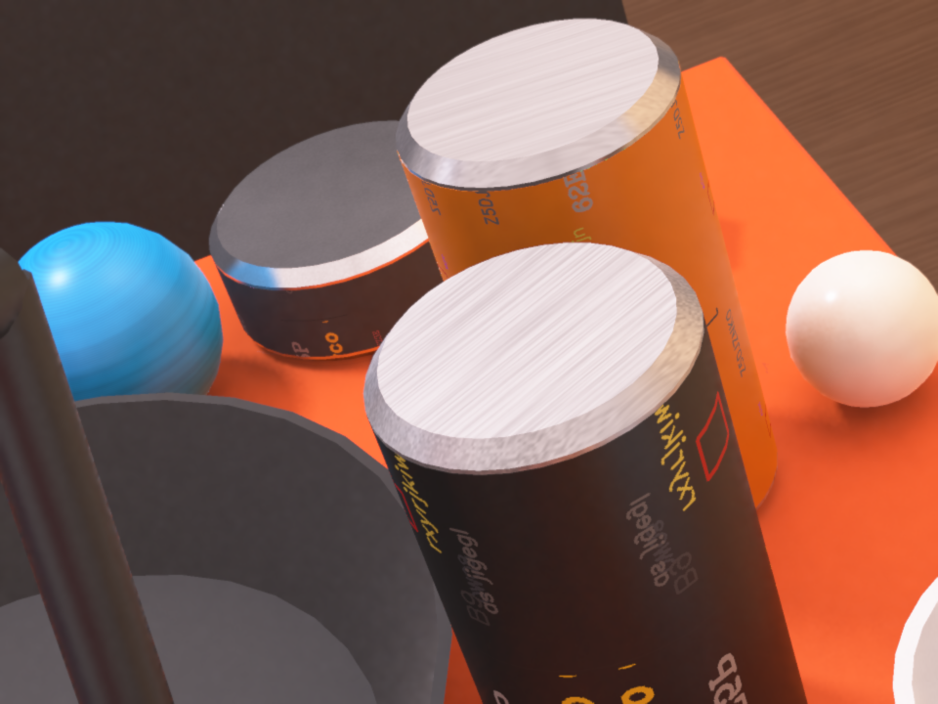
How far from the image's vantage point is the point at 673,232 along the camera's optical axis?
45.0 cm

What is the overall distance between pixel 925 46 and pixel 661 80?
1.937 m

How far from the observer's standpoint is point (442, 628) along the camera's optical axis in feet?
1.440

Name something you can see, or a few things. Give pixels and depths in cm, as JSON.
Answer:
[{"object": "ball", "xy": [127, 311], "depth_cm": 56.2}]

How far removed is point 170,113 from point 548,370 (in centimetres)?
52.5

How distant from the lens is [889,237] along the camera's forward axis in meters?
2.036

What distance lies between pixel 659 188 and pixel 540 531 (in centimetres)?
10.6

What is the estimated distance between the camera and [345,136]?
0.645m

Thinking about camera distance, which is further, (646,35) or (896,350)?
(896,350)

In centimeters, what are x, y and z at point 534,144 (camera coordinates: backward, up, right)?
(-43.5, 4.4, 1.4)

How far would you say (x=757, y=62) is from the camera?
2377 millimetres

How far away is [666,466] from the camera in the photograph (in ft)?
1.205

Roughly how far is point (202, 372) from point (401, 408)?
217 mm

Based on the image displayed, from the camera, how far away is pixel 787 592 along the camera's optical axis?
0.482 m

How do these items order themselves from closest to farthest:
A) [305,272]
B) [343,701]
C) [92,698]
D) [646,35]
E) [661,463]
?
[92,698], [661,463], [646,35], [343,701], [305,272]

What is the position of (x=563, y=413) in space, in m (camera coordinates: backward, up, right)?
(-0.359, -0.011, 0.017)

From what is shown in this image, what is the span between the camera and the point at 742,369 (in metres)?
0.485

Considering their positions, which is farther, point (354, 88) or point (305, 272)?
point (354, 88)
